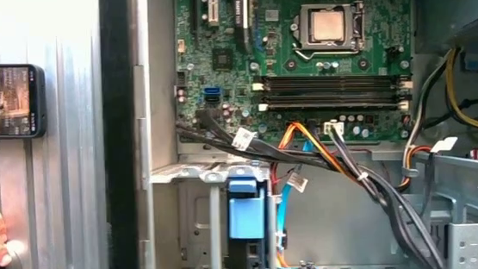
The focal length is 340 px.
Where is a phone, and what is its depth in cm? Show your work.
Location: (15, 102)
Edges: (17, 64), (17, 137)
Size in the image = 137 - 64 = 73 px
Real size: about 7.8 cm
Depth = focal length * real size / size in the image = 340 * 7.8 / 73 = 36.3 cm
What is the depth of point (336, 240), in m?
0.383
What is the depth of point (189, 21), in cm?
35.1
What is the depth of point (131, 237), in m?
0.204
